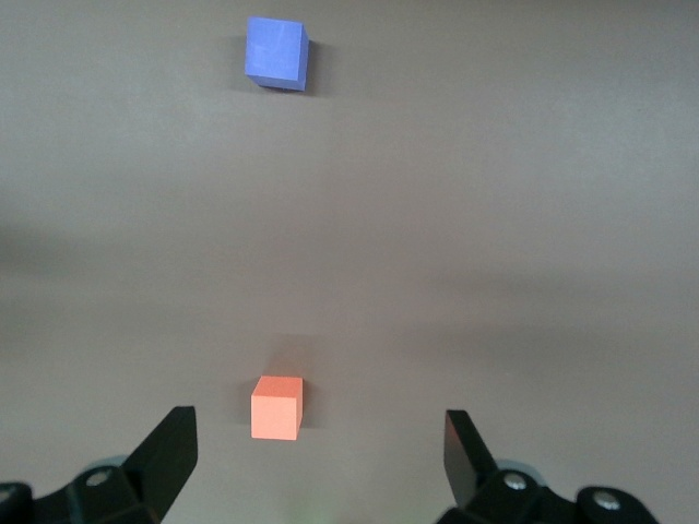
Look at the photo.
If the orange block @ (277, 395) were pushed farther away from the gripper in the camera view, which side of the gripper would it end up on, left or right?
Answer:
Left
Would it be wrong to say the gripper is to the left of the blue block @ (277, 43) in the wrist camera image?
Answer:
Yes
